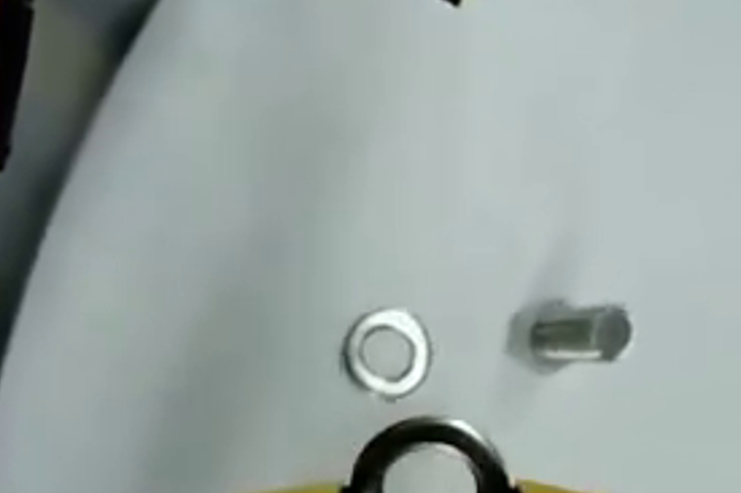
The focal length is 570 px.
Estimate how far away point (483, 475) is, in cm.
12.2
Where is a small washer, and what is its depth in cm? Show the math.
Position in the image: (381, 321)
Opposite edges: (343, 355), (429, 355)
Span in the image = 429 - 343 = 86 px
True span ≈ 3.5 cm
Distance = focal length · true span / span in the image = 570 · 3.5 / 86 = 23.2 cm
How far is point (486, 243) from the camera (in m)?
0.241
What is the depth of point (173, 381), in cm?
21.6
